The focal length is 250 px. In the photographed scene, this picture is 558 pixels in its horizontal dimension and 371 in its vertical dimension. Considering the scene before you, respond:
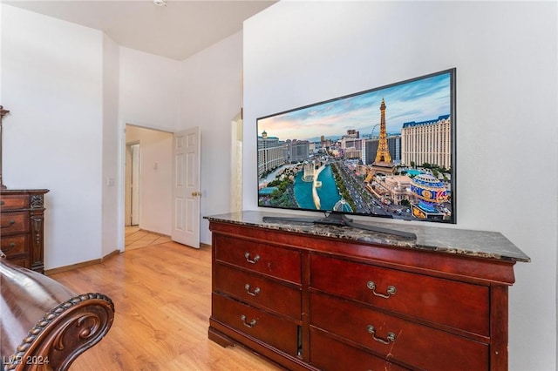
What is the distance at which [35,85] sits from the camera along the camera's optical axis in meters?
3.04

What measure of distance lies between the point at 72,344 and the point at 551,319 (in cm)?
185

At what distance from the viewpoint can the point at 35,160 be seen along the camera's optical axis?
3.03m

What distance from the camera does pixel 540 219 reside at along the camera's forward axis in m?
1.21

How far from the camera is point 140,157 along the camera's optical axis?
5.72 m

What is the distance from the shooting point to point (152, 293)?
8.52 feet

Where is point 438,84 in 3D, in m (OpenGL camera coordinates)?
(0.86, 0.54, -1.38)

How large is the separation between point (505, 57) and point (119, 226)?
4.75 metres

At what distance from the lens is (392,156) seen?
150cm

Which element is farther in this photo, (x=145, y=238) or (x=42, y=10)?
(x=145, y=238)

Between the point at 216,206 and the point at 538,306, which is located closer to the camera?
the point at 538,306

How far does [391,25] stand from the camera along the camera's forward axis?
1.64 metres

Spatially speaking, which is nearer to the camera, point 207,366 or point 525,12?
point 525,12

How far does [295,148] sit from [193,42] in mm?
3244

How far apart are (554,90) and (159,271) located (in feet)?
12.4

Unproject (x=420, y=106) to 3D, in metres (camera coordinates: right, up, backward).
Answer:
(0.79, 0.44, -1.42)

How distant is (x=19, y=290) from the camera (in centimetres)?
63

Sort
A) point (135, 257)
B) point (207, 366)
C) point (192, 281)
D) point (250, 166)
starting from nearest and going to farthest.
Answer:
point (207, 366) < point (250, 166) < point (192, 281) < point (135, 257)

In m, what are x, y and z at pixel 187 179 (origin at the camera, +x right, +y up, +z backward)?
(-1.60, 0.10, -4.46)

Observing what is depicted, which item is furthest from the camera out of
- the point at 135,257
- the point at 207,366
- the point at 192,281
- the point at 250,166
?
the point at 135,257

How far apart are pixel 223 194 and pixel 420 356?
3.42 m

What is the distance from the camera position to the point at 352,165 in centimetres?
163

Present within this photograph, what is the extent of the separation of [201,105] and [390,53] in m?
3.52
